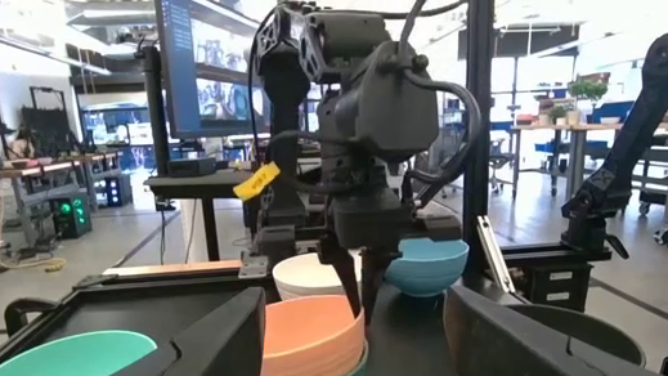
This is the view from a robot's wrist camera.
required lateral move for the turquoise bowl at (71,362):
left
wrist frame vert delta from the tool axis to the turquoise bowl at (71,362) (inches):
down: 8.5
axial distance tip to the salmon-orange bowl at (296,319) (inches):
12.2
planar end effector move to the salmon-orange bowl at (296,319) (inches):
left: 1.4 and down: 7.6
